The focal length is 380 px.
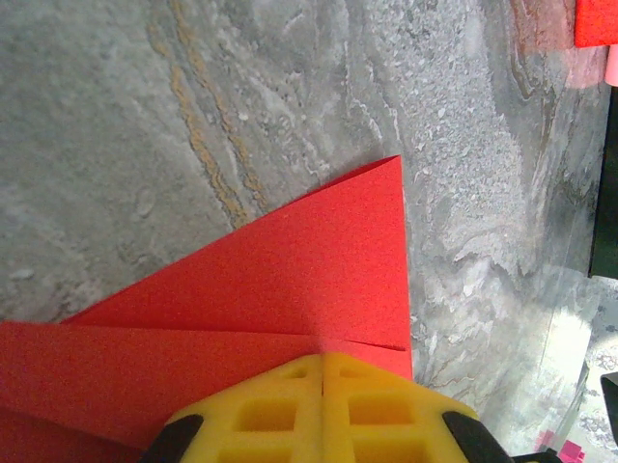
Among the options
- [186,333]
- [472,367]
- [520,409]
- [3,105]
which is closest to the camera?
[3,105]

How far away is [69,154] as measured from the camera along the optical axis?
0.048 m

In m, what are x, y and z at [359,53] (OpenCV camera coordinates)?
(0.010, -0.039, 0.082)

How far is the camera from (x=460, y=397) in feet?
0.592

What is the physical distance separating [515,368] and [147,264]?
260 millimetres

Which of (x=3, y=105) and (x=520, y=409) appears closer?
(x=3, y=105)

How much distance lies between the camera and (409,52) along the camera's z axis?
94mm

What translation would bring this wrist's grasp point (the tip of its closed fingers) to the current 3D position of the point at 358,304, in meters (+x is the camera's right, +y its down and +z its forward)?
(0.010, -0.017, 0.004)

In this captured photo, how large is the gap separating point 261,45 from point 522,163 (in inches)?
5.86

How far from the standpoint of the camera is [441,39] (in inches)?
4.05

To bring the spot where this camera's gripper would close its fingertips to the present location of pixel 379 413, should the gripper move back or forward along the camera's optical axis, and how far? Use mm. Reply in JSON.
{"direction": "back", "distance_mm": 21}

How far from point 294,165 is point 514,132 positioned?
0.396 feet

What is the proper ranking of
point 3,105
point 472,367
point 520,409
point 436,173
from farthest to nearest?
point 520,409, point 472,367, point 436,173, point 3,105

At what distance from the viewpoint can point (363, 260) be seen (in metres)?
0.095

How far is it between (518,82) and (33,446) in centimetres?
17.7

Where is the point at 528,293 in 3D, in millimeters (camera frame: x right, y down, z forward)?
(131, 38, 229)

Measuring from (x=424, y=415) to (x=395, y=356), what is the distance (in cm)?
5.4

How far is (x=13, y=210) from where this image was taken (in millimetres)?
46

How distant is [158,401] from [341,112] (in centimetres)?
6.7

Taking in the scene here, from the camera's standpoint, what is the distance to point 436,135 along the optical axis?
0.112 m

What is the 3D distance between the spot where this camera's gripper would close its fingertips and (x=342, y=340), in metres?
0.010

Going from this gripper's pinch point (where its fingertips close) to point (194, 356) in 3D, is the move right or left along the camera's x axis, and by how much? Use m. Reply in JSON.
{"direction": "left", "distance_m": 0.023}

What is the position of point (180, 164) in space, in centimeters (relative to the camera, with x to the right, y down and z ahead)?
(-2.1, -1.1, 5.9)

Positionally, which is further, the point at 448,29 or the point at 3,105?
the point at 448,29

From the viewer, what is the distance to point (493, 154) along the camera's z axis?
146 mm

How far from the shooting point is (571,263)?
30.4 cm

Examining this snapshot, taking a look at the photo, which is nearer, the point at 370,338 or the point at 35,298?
the point at 35,298
